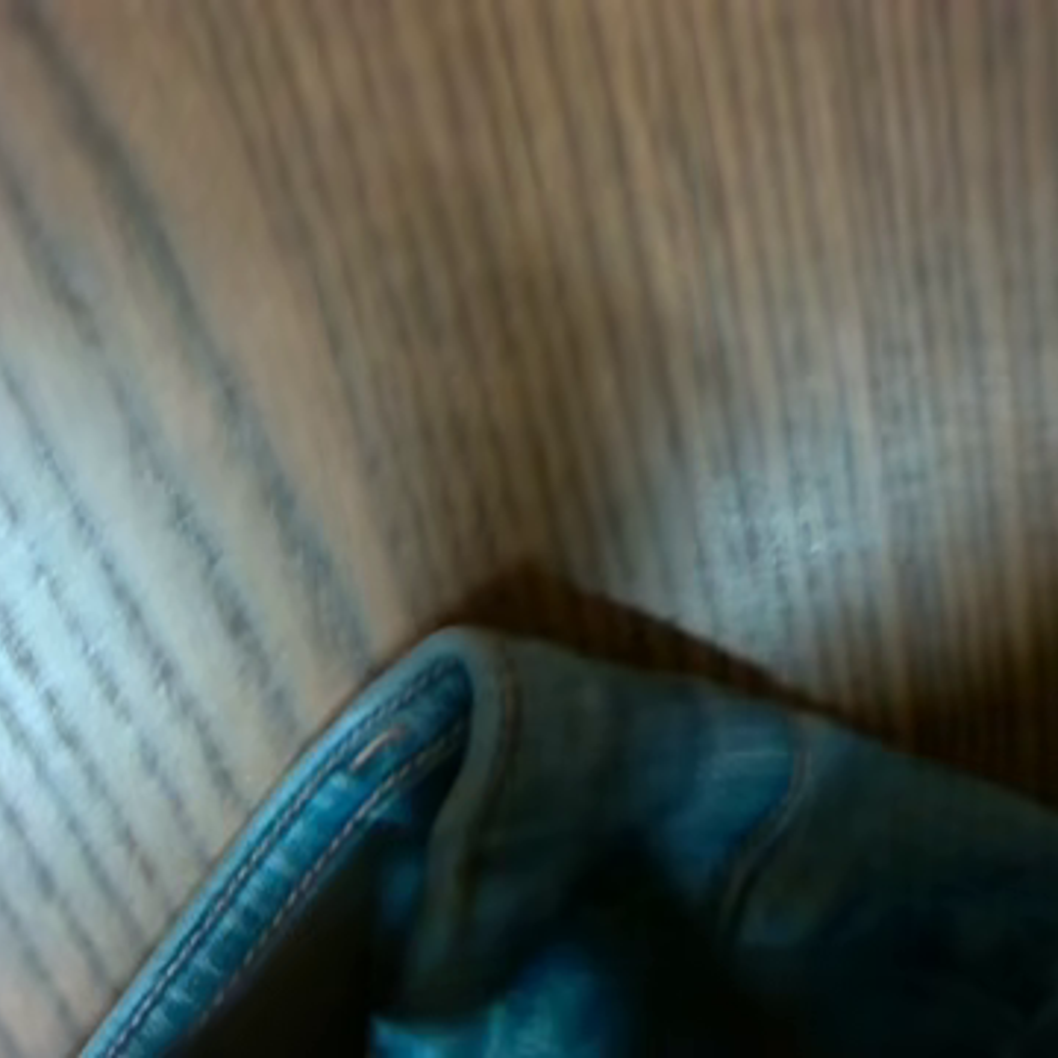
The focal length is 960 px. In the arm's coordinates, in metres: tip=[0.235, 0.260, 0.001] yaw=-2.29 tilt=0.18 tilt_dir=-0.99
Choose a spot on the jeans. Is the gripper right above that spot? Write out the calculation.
Jeans: at (580, 856)
Spot straight below the gripper: (498, 870)
Gap right in the image ~ 0.008 m
Gap up in the image ~ 0.003 m
Image right, in the arm's axes = (cos(yaw), sin(yaw)) = (cos(-2.29), sin(-2.29)) = (-0.659, -0.752)
Image up, in the arm's axes = (-sin(yaw), cos(yaw)) = (0.752, -0.659)
Move = gap right * image right + gap up * image up = 0.008 * (-0.659, -0.752) + 0.003 * (0.752, -0.659) = (-0.003, -0.008) m
Goal = tip + move = (0.235, 0.260) + (-0.003, -0.008) = (0.232, 0.252) m
Length of the move = sqrt((-0.003)**2 + (-0.008)**2) = 0.009 m
Lined up (within 0.02 m)? 0.009 < 0.02, so yes
